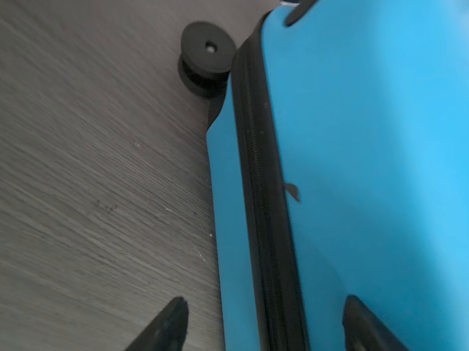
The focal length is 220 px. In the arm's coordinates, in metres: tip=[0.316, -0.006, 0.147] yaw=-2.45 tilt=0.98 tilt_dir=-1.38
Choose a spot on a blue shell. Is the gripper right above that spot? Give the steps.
Blue shell: pixel (401, 200)
Spot straight below the gripper: (171, 292)
Error right in the image ≈ 0.030 m
Error up in the image ≈ 0.039 m
Image right, in the arm's axes = (cos(yaw), sin(yaw)) = (cos(-2.45), sin(-2.45)) = (-0.770, -0.638)
Image up, in the arm's axes = (-sin(yaw), cos(yaw)) = (0.638, -0.770)
Move = error right × image right + error up × image up = 0.030 × (-0.770, -0.638) + 0.039 × (0.638, -0.770) = (0.002, -0.049) m
New position = tip + move = (0.316, -0.006) + (0.002, -0.049) = (0.318, -0.055) m
Distance to move = √(0.002² + (-0.049)²) = 0.049 m
Lined up (within 0.02 m)? 0.049 ≥ 0.02, so no
